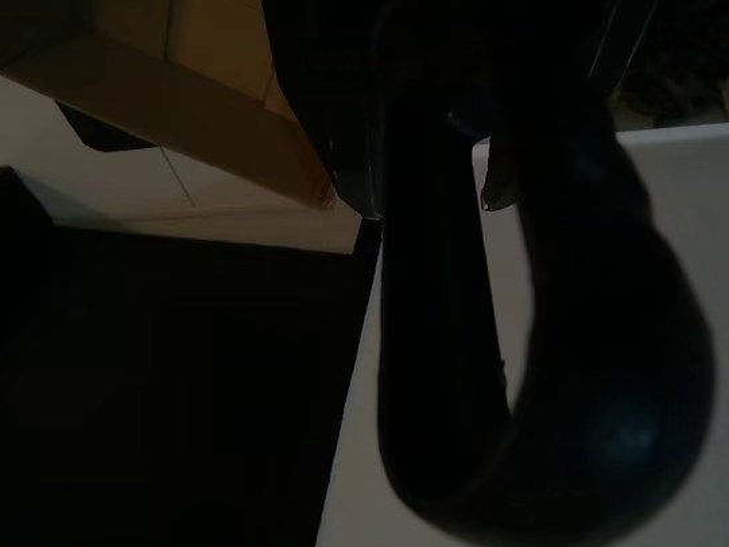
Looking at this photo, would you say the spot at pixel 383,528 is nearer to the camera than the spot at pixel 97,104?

yes

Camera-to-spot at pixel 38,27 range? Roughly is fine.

Estimated at 48 centimeters.

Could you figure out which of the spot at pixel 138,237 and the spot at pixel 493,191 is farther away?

Farther: the spot at pixel 138,237

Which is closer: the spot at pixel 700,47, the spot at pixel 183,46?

The spot at pixel 700,47 is closer.

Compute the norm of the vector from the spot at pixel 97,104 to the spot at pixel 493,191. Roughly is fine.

Estimated: 50 centimeters.

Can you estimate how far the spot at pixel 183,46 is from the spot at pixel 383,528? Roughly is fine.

roughly 47 centimeters

